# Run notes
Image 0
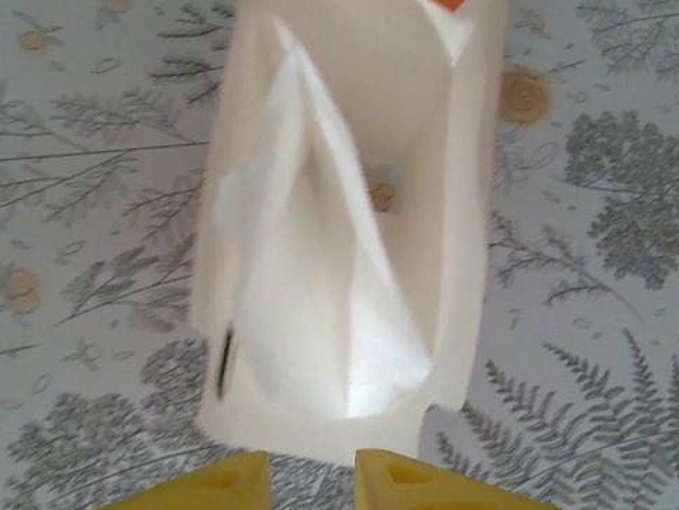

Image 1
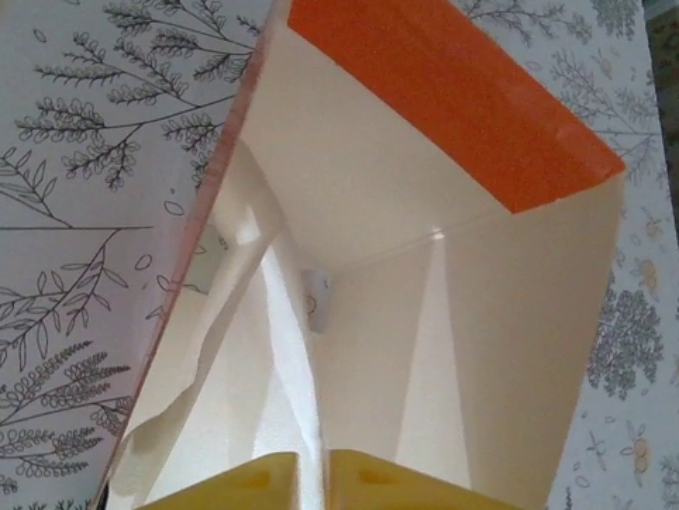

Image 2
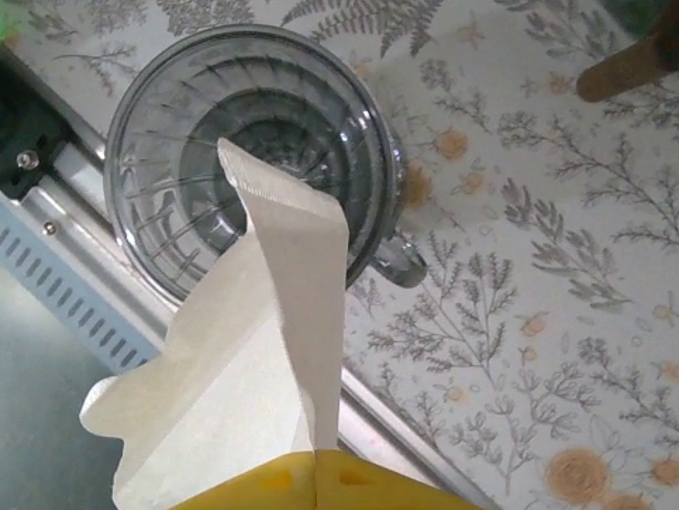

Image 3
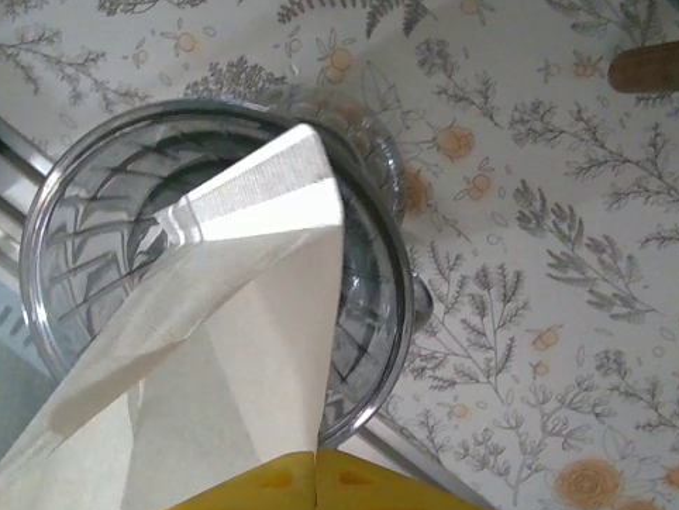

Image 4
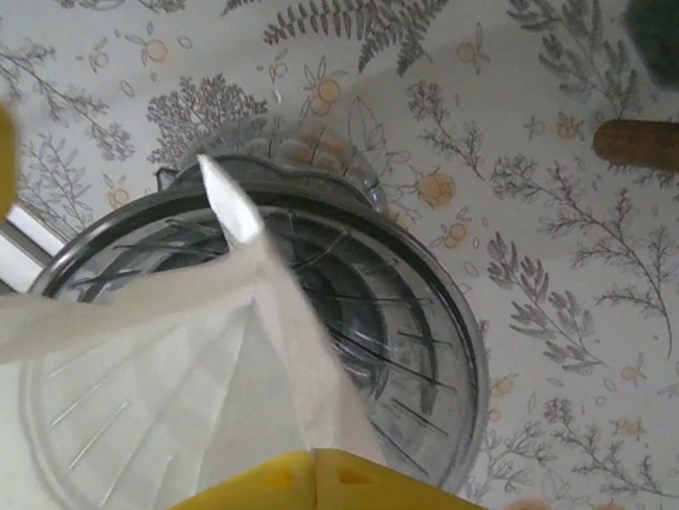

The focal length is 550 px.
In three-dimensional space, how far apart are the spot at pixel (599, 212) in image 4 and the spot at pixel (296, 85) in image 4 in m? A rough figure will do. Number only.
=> 0.17
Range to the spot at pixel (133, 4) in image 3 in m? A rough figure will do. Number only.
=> 0.28
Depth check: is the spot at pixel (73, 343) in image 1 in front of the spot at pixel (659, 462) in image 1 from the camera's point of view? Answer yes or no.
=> Yes.
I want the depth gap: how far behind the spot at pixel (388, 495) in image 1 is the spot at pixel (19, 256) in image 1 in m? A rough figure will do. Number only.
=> 0.08
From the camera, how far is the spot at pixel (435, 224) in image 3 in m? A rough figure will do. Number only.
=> 0.31
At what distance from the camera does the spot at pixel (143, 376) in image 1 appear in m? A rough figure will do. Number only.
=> 0.17
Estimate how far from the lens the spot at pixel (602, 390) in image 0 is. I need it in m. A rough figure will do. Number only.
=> 0.25
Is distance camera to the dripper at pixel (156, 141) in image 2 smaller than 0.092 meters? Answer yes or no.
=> No.
